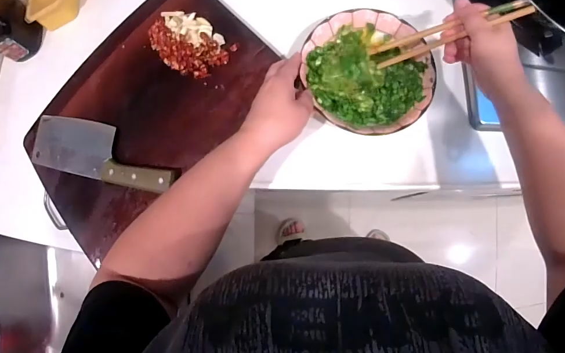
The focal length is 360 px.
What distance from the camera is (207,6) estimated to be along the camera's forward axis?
0.48 meters

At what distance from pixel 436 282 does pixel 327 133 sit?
28.9 cm

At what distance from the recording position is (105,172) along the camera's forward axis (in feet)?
1.47

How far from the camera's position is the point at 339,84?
40.4cm

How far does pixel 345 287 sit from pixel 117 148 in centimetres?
36.9

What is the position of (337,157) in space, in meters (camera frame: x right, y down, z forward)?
(0.073, -0.025, 0.470)

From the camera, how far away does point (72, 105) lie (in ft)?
1.60

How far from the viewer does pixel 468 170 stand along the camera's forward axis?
451 millimetres

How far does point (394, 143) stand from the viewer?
0.46m

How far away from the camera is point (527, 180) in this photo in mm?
280

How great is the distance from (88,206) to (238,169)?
0.28m

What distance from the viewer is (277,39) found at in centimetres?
49.1

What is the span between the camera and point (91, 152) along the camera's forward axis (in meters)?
0.46

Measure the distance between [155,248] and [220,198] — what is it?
7.7 cm

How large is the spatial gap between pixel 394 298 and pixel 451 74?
1.216 ft

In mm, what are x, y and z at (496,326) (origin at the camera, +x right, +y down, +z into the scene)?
(129, 99, 182)

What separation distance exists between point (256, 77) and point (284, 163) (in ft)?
0.40

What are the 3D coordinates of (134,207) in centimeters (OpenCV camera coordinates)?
(-19.8, 4.3, 44.7)
